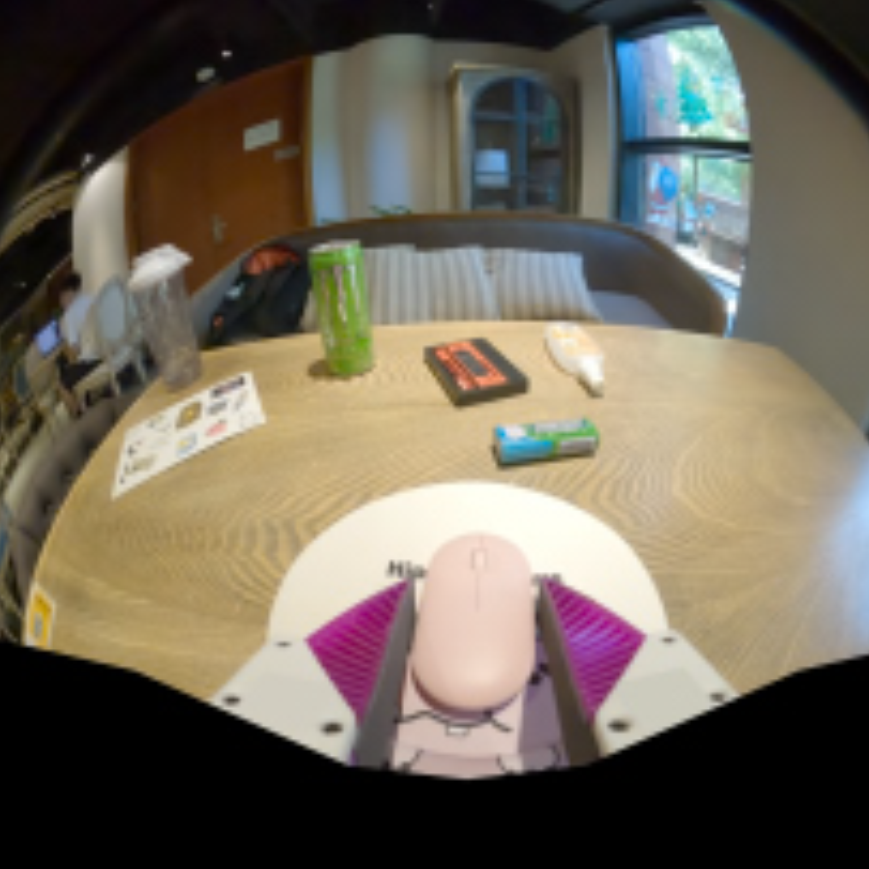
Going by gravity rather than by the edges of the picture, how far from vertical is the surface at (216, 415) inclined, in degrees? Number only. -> 90
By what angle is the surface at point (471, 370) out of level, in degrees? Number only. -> 1
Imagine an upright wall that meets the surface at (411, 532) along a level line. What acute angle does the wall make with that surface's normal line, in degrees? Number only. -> 1
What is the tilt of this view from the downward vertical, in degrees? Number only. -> 52
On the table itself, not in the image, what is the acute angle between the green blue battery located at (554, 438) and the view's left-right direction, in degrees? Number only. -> 3
